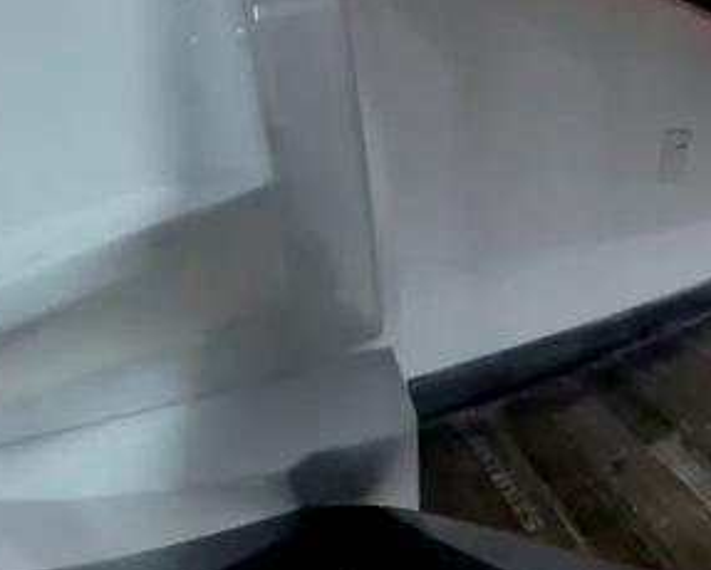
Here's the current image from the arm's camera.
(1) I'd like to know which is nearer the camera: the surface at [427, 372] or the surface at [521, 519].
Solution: the surface at [521, 519]
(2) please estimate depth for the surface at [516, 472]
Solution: 45.6 centimetres
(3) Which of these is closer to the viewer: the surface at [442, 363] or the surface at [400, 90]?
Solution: the surface at [400, 90]
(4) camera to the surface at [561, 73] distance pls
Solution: 39.0 centimetres
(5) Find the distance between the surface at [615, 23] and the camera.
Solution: 37.6 centimetres
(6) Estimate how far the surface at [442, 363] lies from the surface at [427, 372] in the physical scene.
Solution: 2.6 centimetres
